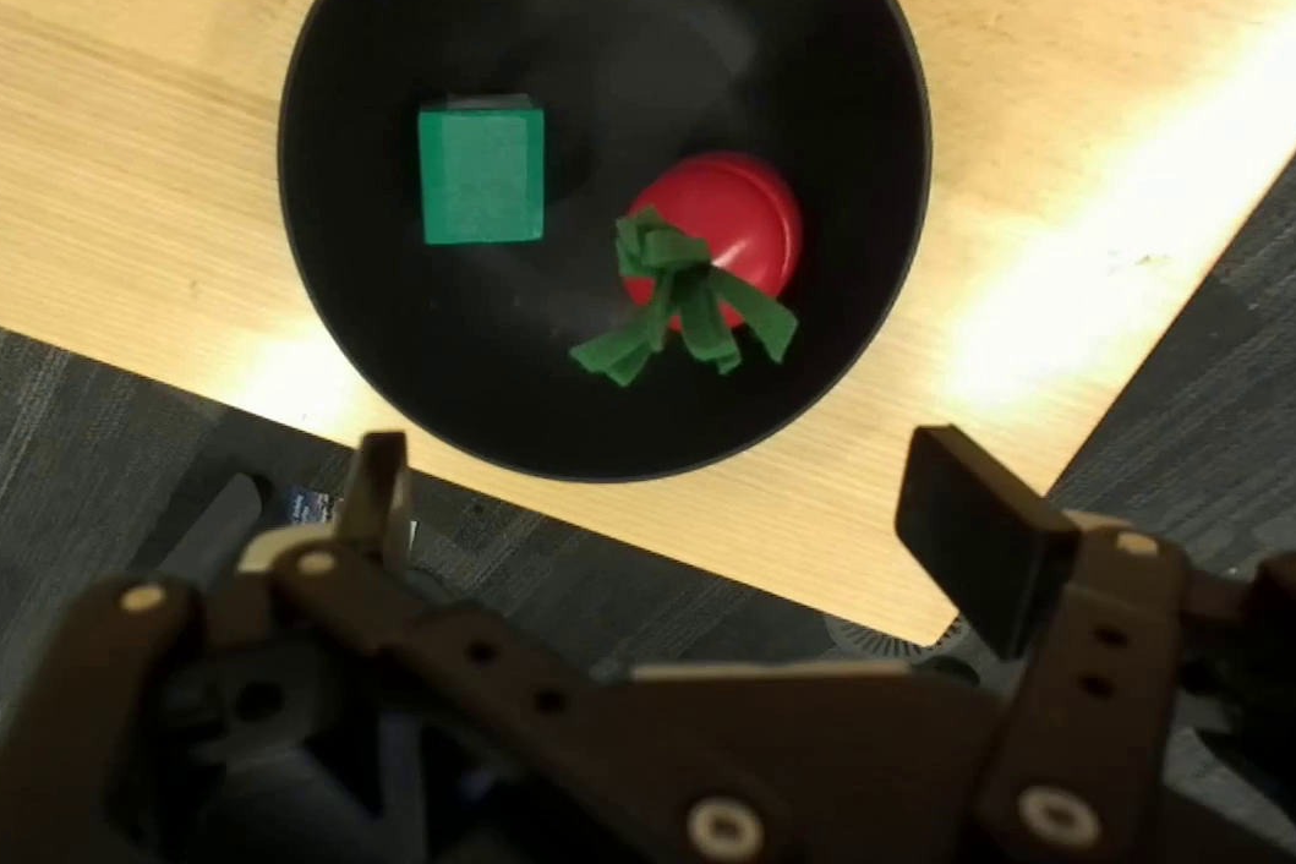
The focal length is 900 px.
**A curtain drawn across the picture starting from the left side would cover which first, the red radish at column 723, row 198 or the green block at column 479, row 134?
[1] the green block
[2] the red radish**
1

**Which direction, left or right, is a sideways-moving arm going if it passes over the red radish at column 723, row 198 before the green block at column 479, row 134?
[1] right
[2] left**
2

